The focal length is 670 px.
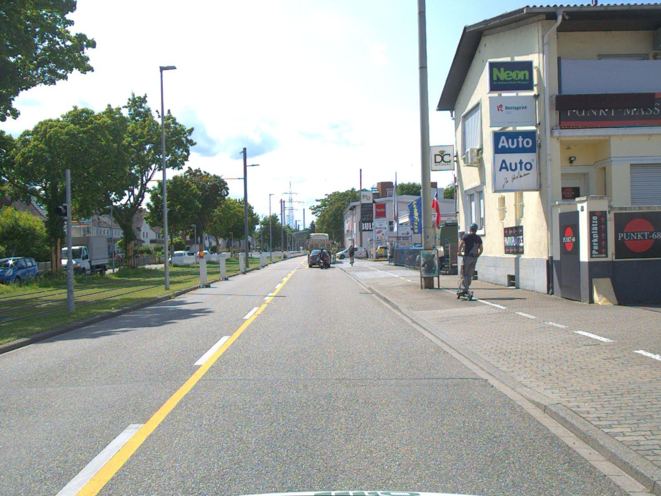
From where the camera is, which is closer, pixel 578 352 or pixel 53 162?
pixel 578 352

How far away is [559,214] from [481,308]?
11.6ft

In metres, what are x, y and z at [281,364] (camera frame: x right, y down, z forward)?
(-0.63, 1.43, 8.62)

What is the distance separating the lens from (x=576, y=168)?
18.4 metres

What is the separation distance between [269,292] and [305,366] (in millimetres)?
15089

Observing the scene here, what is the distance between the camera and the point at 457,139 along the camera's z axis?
28.4 m

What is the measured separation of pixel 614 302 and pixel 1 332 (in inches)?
504

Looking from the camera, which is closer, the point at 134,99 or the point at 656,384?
the point at 656,384

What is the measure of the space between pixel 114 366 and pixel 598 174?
48.5 feet

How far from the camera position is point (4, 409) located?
21.1ft

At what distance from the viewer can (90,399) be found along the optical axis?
6.73 meters

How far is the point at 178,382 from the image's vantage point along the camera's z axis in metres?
7.45

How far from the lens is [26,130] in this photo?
122ft

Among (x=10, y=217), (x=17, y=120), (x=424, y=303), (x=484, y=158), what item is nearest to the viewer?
(x=424, y=303)

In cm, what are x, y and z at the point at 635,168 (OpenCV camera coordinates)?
(824, -205, 1800)

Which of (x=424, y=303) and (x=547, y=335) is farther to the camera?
(x=424, y=303)

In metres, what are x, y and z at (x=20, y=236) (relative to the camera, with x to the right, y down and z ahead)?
(-30.54, -1.06, 65.82)

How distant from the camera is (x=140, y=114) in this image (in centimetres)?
5576

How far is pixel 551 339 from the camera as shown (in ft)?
33.3

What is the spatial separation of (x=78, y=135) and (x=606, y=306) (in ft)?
100.0

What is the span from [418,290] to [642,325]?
11144 millimetres

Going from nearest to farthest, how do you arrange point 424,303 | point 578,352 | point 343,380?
1. point 343,380
2. point 578,352
3. point 424,303

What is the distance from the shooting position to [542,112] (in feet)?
58.8
